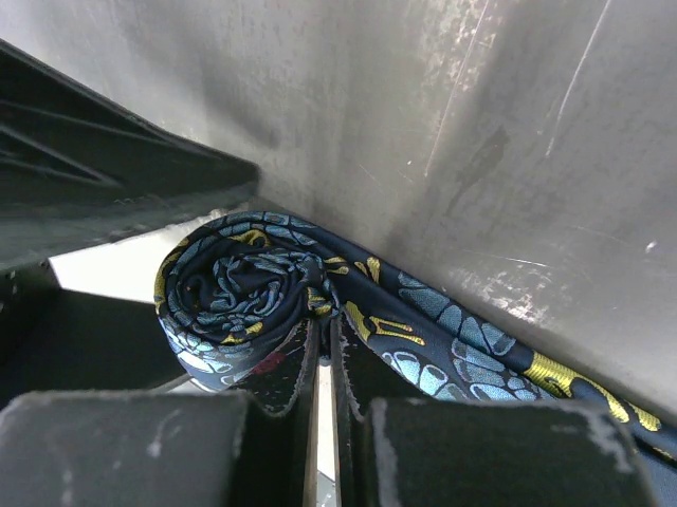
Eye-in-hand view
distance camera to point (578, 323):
105 millimetres
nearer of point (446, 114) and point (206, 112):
point (446, 114)
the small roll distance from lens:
125 millimetres
